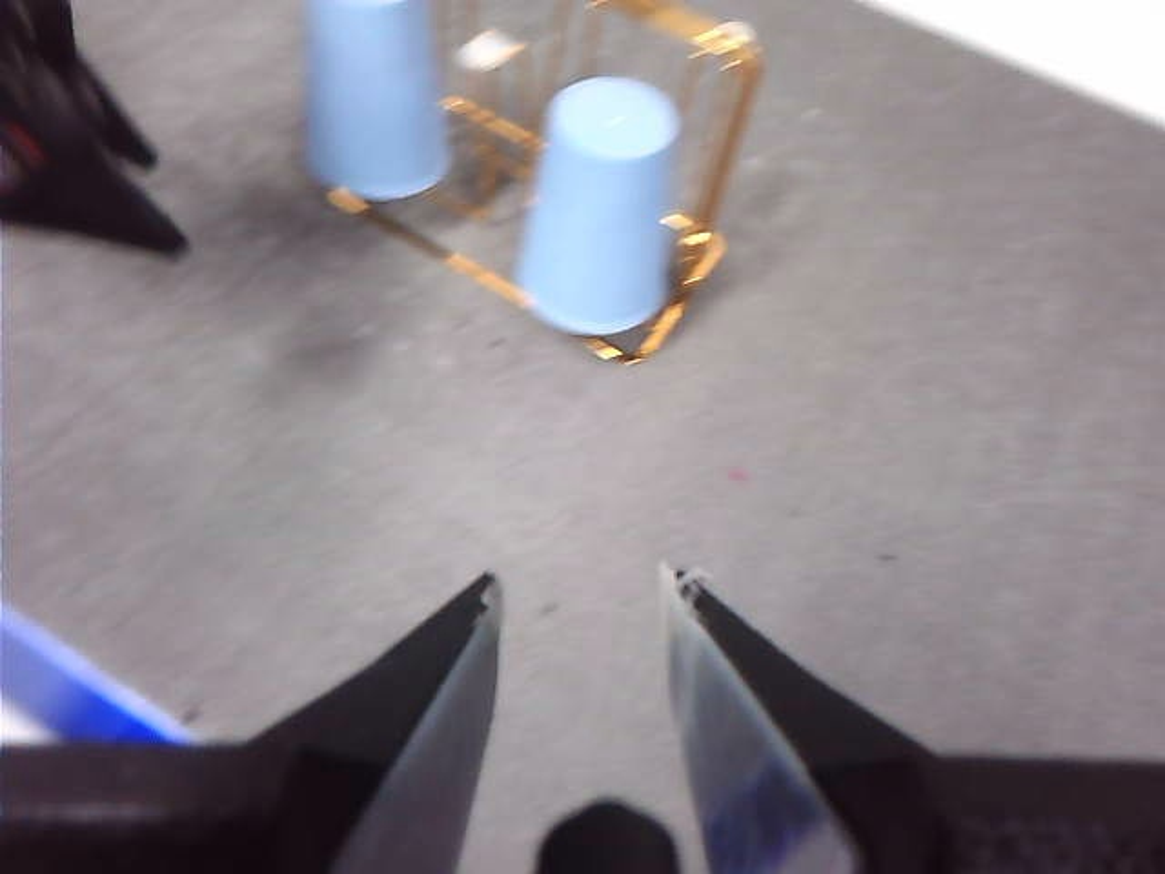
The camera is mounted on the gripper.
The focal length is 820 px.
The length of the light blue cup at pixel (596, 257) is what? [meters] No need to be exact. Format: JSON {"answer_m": 0.12}
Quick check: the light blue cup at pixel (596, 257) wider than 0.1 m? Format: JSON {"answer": false}
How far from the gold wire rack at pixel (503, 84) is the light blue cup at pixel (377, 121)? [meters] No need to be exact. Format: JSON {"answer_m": 0.21}
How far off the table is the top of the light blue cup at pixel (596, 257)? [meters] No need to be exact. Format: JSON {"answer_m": 0.15}
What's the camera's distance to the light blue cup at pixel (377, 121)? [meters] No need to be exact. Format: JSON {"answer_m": 0.42}
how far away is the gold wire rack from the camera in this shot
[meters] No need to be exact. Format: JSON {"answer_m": 0.60}
